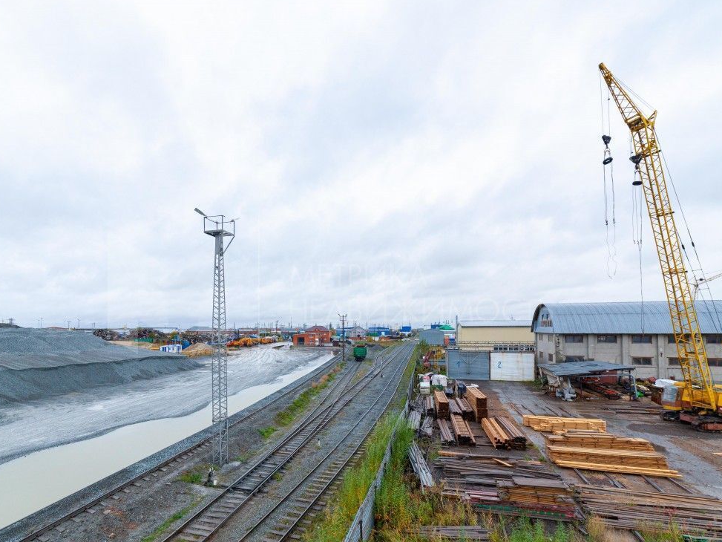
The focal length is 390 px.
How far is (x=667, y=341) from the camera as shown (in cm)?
3828

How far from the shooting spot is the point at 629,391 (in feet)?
108

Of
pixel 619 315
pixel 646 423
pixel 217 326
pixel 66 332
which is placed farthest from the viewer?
pixel 66 332

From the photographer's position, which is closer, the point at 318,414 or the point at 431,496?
the point at 431,496

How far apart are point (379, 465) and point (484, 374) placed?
28980mm

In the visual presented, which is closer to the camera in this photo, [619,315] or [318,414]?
[318,414]

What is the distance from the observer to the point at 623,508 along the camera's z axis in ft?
41.4

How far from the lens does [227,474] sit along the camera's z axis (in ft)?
53.1

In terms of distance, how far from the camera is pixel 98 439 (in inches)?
824

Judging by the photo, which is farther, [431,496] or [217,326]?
[217,326]

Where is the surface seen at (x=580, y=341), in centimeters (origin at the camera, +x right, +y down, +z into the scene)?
(2135, 697, 4031)

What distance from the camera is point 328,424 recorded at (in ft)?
81.3

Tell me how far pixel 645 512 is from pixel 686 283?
2204cm

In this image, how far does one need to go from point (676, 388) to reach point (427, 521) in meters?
23.0

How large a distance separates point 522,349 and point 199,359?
4862 centimetres

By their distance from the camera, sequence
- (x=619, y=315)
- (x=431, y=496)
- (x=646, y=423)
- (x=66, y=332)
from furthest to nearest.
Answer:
(x=66, y=332)
(x=619, y=315)
(x=646, y=423)
(x=431, y=496)

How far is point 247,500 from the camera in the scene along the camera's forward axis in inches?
544

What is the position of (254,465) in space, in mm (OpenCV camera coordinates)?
(-4719, 8594, 16838)

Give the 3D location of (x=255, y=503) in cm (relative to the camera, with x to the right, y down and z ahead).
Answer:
(-383, 839, 1377)

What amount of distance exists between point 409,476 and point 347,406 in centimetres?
1575

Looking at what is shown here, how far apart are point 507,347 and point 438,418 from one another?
33363 mm

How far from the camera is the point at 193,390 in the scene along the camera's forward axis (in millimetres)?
35799

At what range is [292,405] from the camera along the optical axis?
29.3 metres
